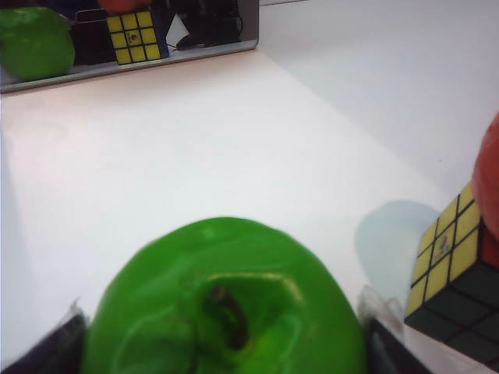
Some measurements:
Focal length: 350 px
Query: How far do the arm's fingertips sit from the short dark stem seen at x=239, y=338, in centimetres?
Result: The fingertips are 1.3 centimetres from the short dark stem seen at x=239, y=338.
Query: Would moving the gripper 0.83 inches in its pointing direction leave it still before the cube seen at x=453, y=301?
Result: yes
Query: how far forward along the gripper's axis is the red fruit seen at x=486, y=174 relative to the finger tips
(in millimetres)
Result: Around 39 millimetres forward.
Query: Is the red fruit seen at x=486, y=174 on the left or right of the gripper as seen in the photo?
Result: Should be right.
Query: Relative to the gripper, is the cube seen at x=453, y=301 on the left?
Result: no
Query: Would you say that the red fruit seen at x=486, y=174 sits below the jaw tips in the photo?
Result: No.
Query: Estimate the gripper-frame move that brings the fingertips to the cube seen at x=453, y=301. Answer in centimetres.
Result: Using the gripper's own axes, the move from the fingertips to the cube seen at x=453, y=301 is 8.7 centimetres right, 2.9 centimetres down and 3.8 centimetres forward.
